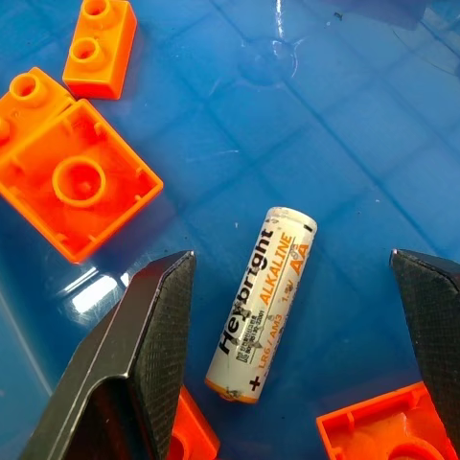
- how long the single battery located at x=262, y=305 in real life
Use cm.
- About 5.4 centimetres.
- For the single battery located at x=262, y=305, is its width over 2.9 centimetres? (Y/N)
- N.
